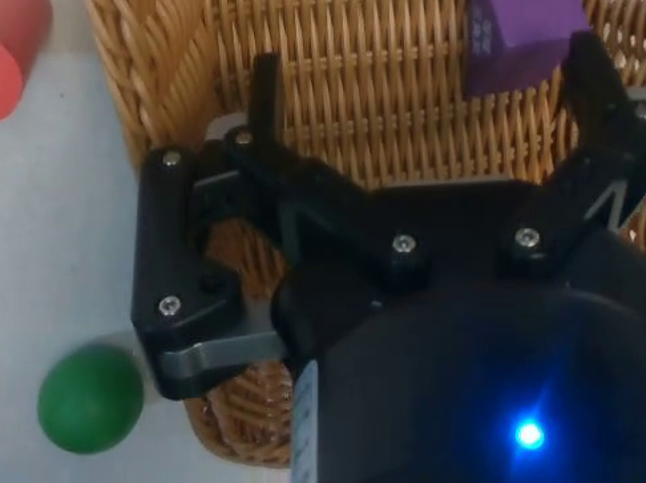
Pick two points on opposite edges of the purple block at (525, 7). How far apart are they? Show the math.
Physical span ~ 3.6 cm
Endpoints: (469, 16), (579, 0)
Span in the image = sqrt((579 - 469)**2 + (16 - 0)**2) = 111 px
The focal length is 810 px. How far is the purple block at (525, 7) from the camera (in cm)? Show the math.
Distance = focal length * physical span / span in the image = 810 * 3.6 / 111 = 26.3 cm
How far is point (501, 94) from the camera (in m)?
0.304
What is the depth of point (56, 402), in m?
0.330
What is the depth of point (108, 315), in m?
0.350
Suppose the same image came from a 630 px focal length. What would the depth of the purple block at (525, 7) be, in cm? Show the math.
Distance = focal length * physical span / span in the image = 630 * 3.6 / 111 = 20.4 cm
